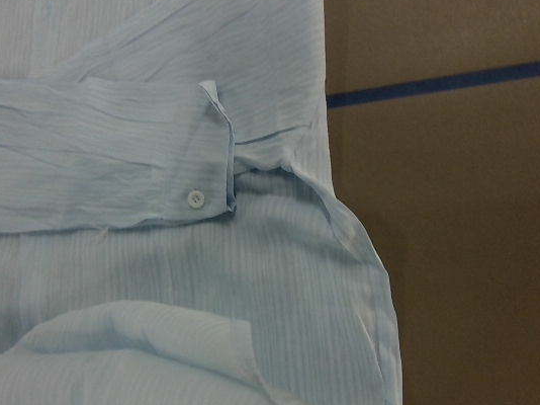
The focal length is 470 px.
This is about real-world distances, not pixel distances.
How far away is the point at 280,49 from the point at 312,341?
200 millimetres

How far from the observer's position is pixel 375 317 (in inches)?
11.18

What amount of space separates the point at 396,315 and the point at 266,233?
97 millimetres

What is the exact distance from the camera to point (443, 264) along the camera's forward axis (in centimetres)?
29.9

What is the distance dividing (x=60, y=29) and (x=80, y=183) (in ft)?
0.49

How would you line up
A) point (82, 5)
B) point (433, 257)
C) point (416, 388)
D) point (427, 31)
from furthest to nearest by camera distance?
point (82, 5)
point (427, 31)
point (433, 257)
point (416, 388)

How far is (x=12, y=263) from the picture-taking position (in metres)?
0.35

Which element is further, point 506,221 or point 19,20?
point 19,20

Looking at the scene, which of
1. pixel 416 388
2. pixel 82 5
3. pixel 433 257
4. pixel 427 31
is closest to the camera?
pixel 416 388

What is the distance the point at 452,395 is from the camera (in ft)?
0.91

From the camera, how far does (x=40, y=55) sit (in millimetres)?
395

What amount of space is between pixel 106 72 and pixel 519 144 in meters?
0.30

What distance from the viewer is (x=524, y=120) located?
295 millimetres

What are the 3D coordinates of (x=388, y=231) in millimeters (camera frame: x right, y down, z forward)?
(78, 19, 308)

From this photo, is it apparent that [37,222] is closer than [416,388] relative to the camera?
No

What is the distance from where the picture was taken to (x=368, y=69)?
33.3 centimetres

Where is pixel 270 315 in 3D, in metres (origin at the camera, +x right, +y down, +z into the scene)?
(0.000, 0.069, 0.288)

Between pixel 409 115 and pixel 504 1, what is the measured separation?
10.0cm

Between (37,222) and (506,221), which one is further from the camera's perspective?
(37,222)

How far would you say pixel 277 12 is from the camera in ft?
1.10

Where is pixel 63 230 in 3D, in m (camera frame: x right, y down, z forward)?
(-0.153, 0.021, 0.346)

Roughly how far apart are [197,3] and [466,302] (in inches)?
11.21

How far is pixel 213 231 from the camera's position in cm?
31.2
